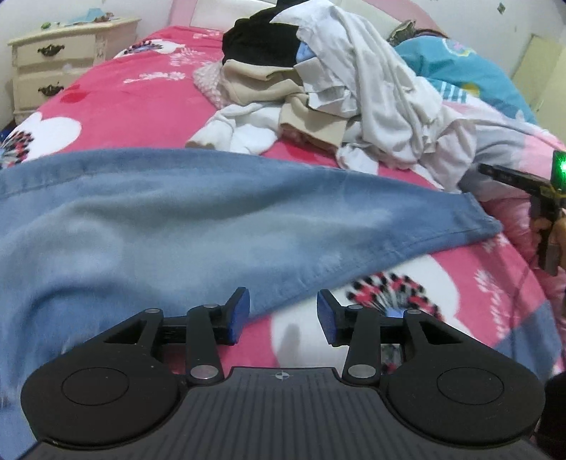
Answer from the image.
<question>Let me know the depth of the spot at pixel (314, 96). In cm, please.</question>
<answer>36.9 cm</answer>
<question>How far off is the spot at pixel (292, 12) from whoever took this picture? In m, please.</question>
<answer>0.362 m</answer>
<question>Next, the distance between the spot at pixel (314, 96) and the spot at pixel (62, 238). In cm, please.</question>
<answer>37.1 cm</answer>
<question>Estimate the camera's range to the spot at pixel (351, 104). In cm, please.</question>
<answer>37.2 cm</answer>
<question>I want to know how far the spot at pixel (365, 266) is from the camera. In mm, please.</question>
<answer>246 mm</answer>
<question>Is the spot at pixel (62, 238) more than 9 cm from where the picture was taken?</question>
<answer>yes</answer>
